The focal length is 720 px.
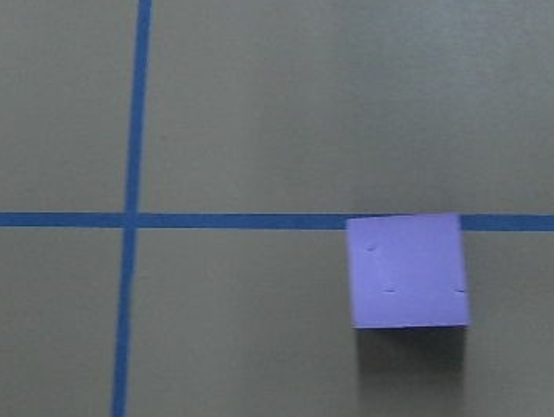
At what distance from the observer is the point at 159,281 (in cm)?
48.0

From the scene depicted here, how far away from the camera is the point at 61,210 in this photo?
0.506 meters

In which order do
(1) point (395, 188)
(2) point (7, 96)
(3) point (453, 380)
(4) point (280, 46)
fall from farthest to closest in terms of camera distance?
(2) point (7, 96)
(4) point (280, 46)
(1) point (395, 188)
(3) point (453, 380)

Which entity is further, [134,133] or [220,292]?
[134,133]

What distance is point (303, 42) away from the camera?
1.588 feet

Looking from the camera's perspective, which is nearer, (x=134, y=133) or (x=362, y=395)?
(x=362, y=395)

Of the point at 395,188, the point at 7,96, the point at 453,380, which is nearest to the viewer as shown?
the point at 453,380

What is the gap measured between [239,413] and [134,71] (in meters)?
0.244

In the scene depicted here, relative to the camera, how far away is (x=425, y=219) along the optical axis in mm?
386

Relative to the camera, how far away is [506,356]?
421 millimetres

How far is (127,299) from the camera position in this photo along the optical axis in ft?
1.592

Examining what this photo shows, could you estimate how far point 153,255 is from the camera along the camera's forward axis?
0.484 meters

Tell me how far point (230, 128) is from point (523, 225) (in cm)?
20.0

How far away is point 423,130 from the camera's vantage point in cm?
45.5

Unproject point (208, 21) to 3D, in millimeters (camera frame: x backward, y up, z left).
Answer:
(-504, 130, 47)

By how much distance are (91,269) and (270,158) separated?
0.143 meters

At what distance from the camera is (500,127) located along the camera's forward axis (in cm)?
44.4

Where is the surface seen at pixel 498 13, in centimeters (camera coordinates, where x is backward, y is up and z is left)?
(-45.6, 12.5, -14.2)

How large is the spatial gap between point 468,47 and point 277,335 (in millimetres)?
221

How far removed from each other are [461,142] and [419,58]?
0.206 feet

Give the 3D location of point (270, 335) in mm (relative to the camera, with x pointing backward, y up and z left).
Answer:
(-456, -80, 4)

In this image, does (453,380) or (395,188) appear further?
(395,188)

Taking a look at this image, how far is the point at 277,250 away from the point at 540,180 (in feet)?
0.558
